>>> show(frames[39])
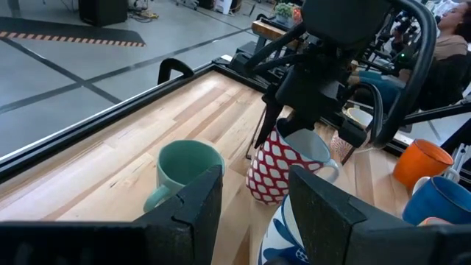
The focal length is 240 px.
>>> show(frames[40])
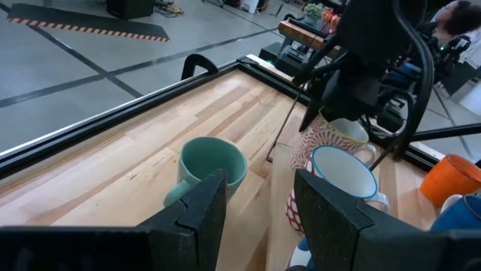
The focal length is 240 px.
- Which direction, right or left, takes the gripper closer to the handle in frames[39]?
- Left.
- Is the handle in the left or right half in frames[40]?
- Right.
